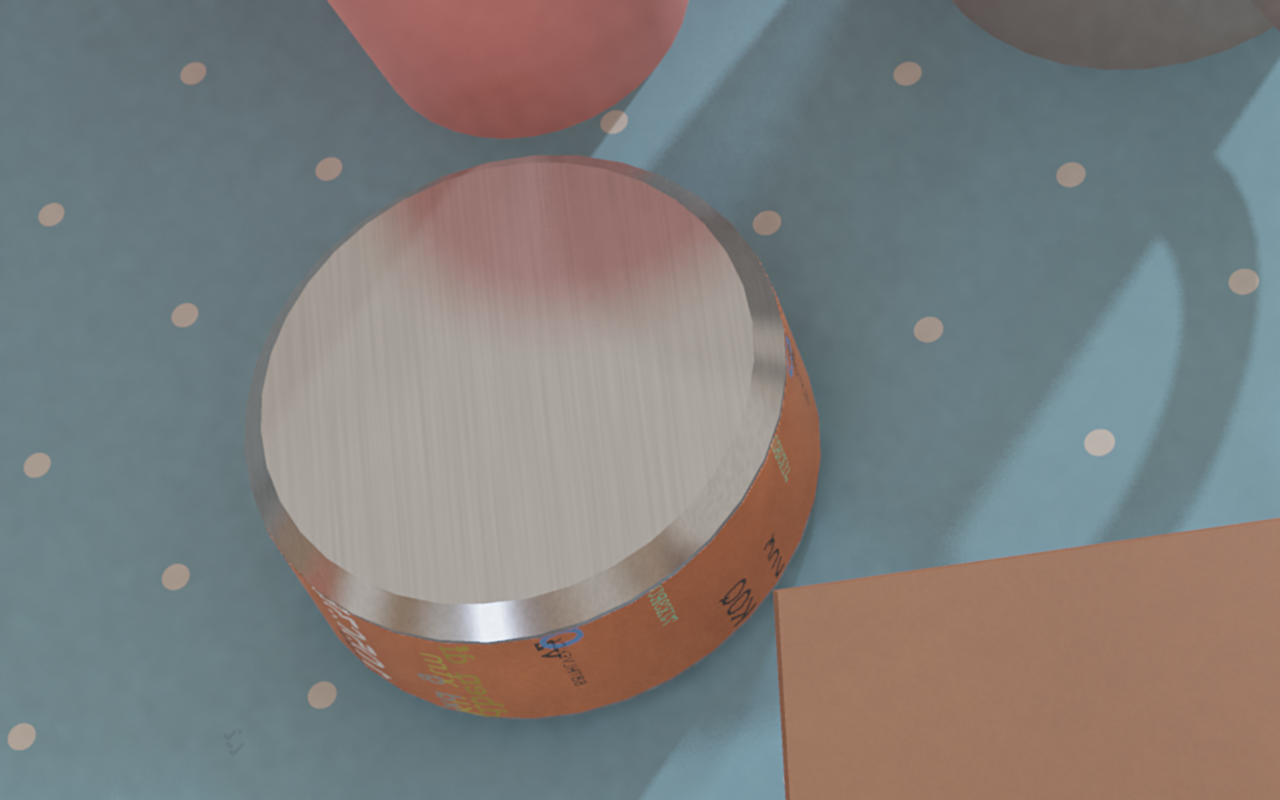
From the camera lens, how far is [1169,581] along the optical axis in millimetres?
527

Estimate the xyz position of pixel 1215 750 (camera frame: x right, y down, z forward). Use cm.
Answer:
(7.6, 4.6, 51.3)

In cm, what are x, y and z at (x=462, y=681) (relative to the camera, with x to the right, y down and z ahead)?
(-2.7, 4.2, 58.2)

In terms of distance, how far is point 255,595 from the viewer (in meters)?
0.618

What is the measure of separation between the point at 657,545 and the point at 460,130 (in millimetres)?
115

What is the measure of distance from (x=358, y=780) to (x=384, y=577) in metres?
0.041

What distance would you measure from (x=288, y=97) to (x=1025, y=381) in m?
0.144

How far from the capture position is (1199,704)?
1.697ft

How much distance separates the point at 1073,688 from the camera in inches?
20.58

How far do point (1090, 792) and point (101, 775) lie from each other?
0.172 m

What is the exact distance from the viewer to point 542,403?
582mm

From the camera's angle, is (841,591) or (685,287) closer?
(841,591)

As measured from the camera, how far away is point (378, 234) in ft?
1.983

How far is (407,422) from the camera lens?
1.921 ft

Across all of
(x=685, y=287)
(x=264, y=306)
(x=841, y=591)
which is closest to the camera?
(x=841, y=591)

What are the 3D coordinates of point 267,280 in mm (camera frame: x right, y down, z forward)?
(-62, -20, 649)

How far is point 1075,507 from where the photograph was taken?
591 mm

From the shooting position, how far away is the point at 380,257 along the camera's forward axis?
602mm

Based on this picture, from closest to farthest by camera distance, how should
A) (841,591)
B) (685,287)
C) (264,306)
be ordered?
(841,591) → (685,287) → (264,306)

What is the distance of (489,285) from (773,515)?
2.23 inches

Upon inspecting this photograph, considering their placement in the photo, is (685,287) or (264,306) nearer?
(685,287)

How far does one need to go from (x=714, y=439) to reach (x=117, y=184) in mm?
145
